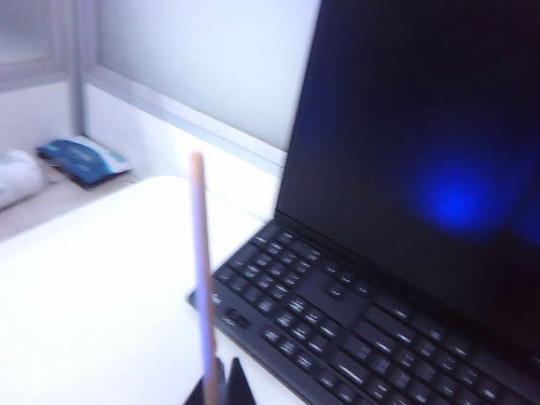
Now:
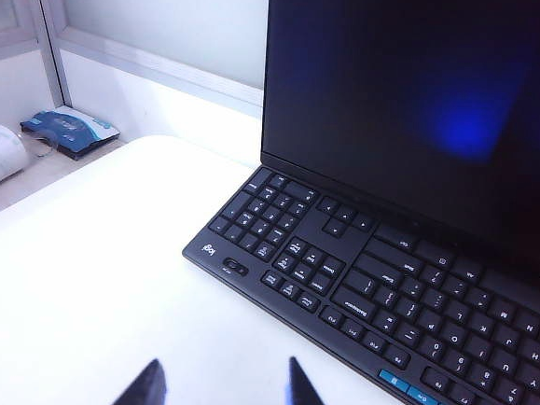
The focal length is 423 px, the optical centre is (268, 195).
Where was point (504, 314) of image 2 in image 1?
[491, 394]
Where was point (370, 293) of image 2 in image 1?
[365, 360]
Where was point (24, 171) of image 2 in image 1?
[36, 196]
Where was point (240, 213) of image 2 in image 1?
[246, 265]
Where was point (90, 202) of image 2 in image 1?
[101, 237]
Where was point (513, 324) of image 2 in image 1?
[498, 404]
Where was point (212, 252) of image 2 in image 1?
[217, 302]
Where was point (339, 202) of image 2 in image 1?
[343, 266]
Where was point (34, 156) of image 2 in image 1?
[48, 182]
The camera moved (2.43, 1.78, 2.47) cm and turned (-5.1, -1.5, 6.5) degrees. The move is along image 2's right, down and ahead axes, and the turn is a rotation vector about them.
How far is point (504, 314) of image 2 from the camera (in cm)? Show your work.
Same point in image 1: (491, 394)
Lens distortion: small
Without the rotation = (491, 394) rotated by (5.1, 1.5, -6.5) degrees = (516, 326)
Disparity in x = 516 - 504 = 12 px
Pixels from centre = 516 - 268 = 248 px
Depth = (focal length * move right - pixels from centre * move ahead) / disparity = (423 * 2.43 - 248 * 2.47) / 12 = (1027.89 - 612.56) / 12 = 415.33 / 12 = 34.6 cm
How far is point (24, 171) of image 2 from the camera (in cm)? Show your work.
Same point in image 1: (36, 196)
Lens distortion: small
Without the rotation = (36, 196) rotated by (5.1, 1.5, -6.5) degrees = (49, 184)
Disparity in x = 49 - 24 = 25 px
Pixels from centre = 49 - 268 = -219 px
Depth = (focal length * move right - pixels from centre * move ahead) / disparity = (423 * 2.43 - (-219) * 2.47) / 25 = (1027.89 - (-540.93)) / 25 = 1568.82 / 25 = 62.8 cm
